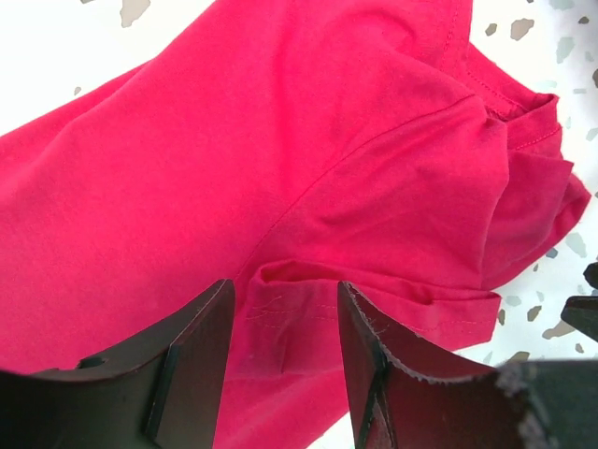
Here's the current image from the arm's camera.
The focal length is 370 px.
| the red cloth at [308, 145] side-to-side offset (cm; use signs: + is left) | -1.1 |
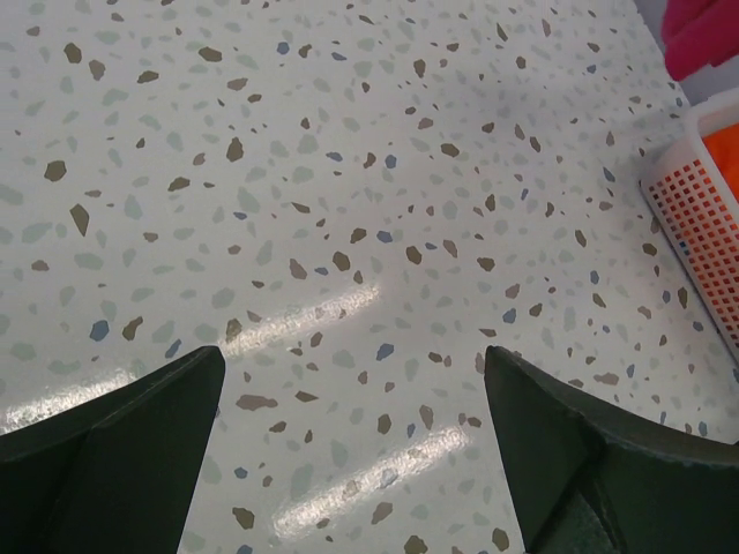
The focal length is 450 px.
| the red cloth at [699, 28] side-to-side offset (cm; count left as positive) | -23.2 |
